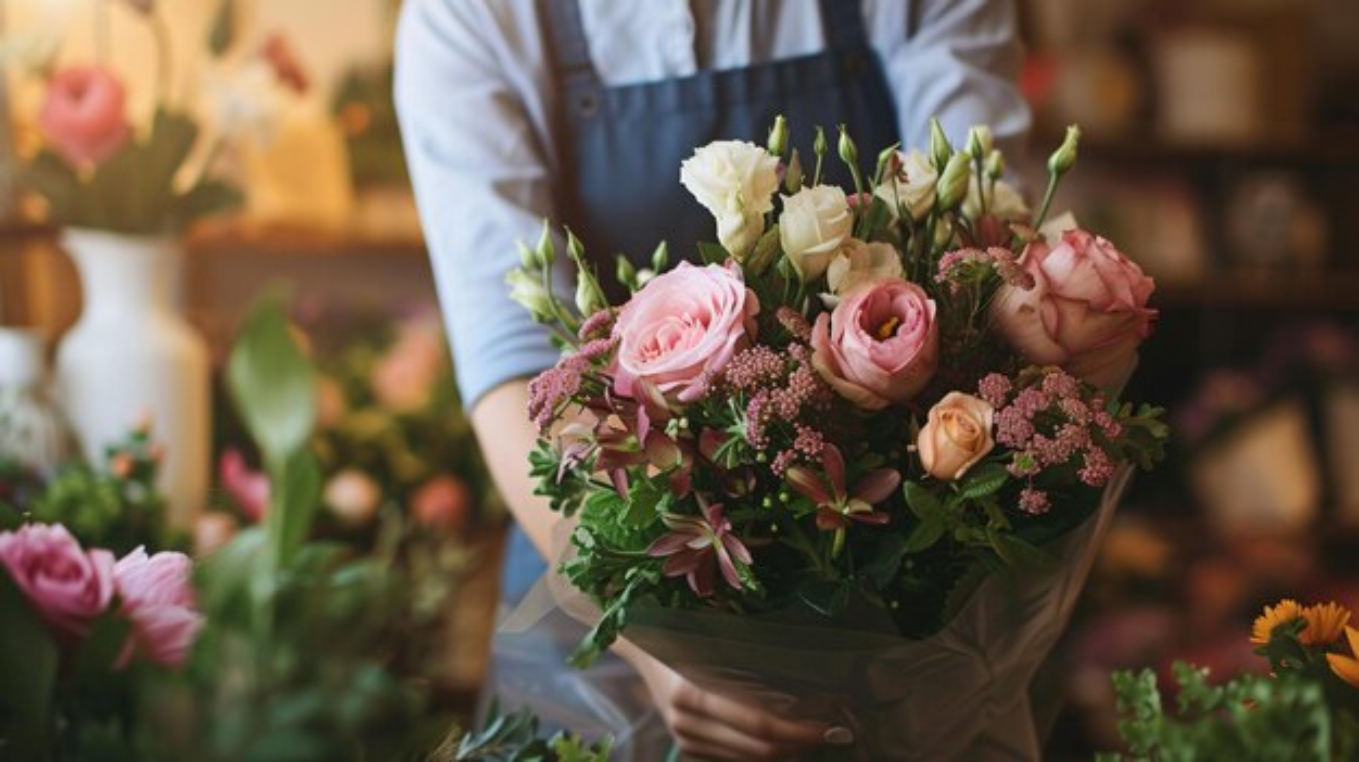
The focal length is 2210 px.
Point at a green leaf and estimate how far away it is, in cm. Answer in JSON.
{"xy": [272, 383], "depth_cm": 129.5}
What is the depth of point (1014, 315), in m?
1.60
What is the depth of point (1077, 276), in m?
1.59
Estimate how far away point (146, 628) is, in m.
1.39
